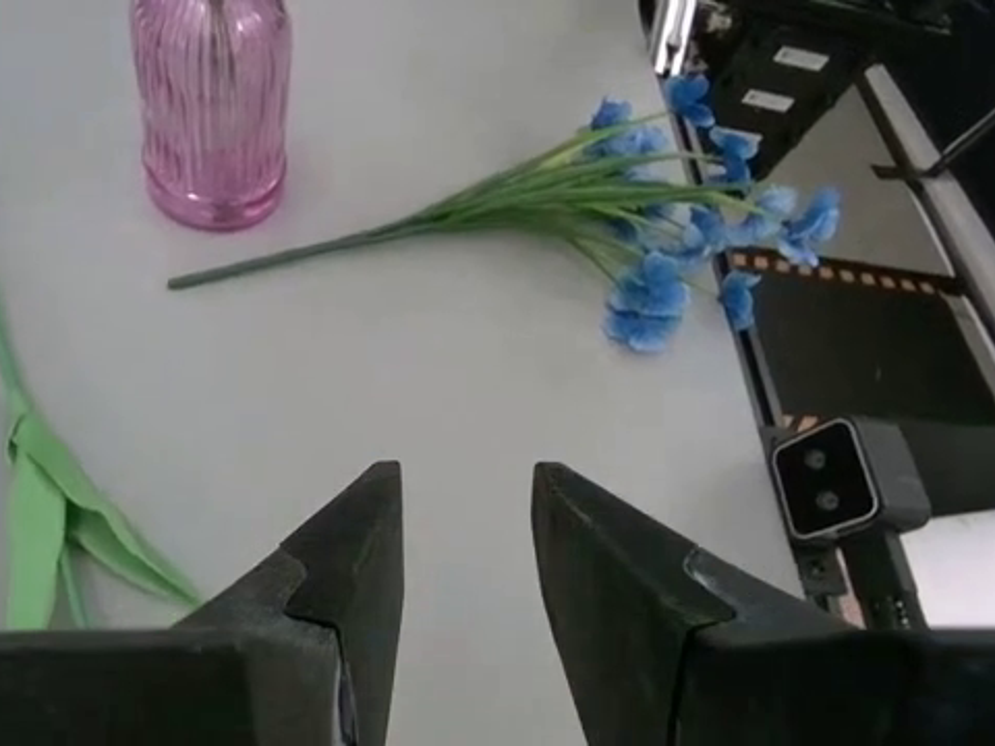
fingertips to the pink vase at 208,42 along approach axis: 17.1 centimetres
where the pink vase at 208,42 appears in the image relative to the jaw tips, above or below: above
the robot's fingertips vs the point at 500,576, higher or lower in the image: higher
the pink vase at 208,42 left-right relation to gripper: left
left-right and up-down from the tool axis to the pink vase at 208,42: 8.2 centimetres left, 8.8 centimetres up
